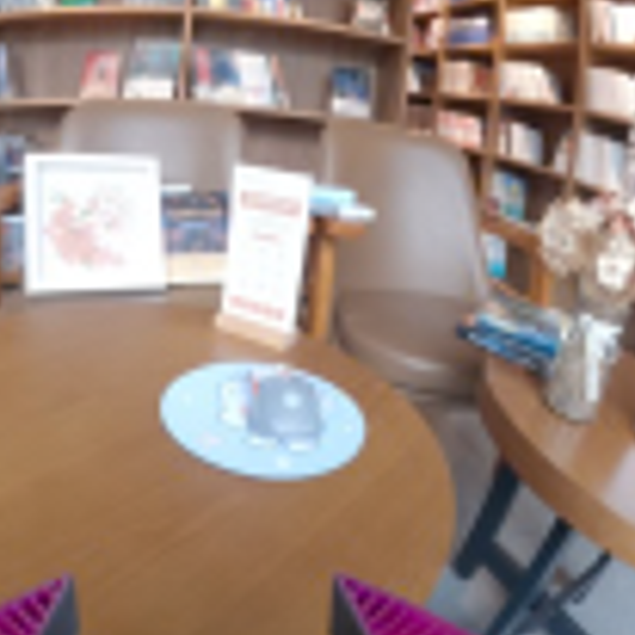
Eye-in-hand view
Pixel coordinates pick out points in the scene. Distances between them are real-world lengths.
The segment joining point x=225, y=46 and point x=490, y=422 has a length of 6.6 ft.
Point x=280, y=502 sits 1.3 ft from the camera.
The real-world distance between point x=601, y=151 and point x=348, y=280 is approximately 5.7 ft.
